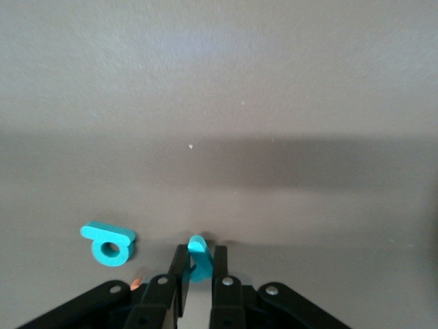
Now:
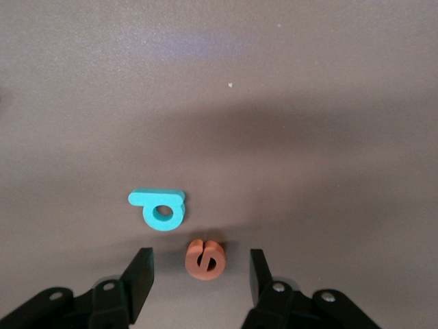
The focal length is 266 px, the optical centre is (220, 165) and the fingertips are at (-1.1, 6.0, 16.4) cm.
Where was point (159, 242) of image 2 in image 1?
[104, 275]
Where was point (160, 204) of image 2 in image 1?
[109, 241]
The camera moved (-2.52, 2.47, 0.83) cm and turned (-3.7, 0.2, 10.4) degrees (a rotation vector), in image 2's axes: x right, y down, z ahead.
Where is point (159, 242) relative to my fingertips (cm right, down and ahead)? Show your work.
Same point in image 1: (104, 275)
Lens distortion: small
Corrected for the turn = (104, 275) rotated by (3.7, -0.2, -10.4) degrees = (126, 274)
Shift in x = 126 - 159 = -33 px
Pixels from centre = 126 - 220 = -94 px
Depth = (focal length * move right - pixels from centre * move ahead) / shift = (266 * (-2.52) - (-94) * 0.83) / (-33) = (-670.32 - (-78.02)) / (-33) = -592.3 / (-33) = 17.9 cm
Right of the camera = (x - centre x) * depth / focal length = (159 - 220) * 17.9 / 266 = -4.1 cm
Down from the camera = (y - centre y) * depth / focal length = (242 - 165) * 17.9 / 266 = 5.2 cm
From the fingertips = (right, down, depth) - fingertips = (-4.1, 5.2, 17.9) - (-1.1, 6.0, 16.4) = (-3.0, -0.8, 1.5) cm
Between the fingers? no
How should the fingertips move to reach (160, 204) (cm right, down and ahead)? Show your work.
Same point in image 1: (109, 241)
Lens distortion: small
Corrected for the turn = (109, 241) rotated by (3.7, -0.2, -10.4) degrees = (124, 241)
Shift in y = 241 - 204 = 37 px
Pixels from centre = 241 - 165 = 76 px
Depth = (focal length * move down - pixels from centre * move ahead) / shift = (266 * 2.47 - 76 * 0.83) / 37 = (657.02 - 63.08) / 37 = 593.94 / 37 = 16.1 cm
Right of the camera = (x - centre x) * depth / focal length = (160 - 220) * 16.1 / 266 = -3.6 cm
Down from the camera = (y - centre y) * depth / focal length = (204 - 165) * 16.1 / 266 = 2.4 cm
From the fingertips = (right, down, depth) - fingertips = (-3.6, 2.4, 16.1) - (-1.1, 6.0, 16.4) = (-2.5, -3.6, -0.3) cm
Between the fingers? no
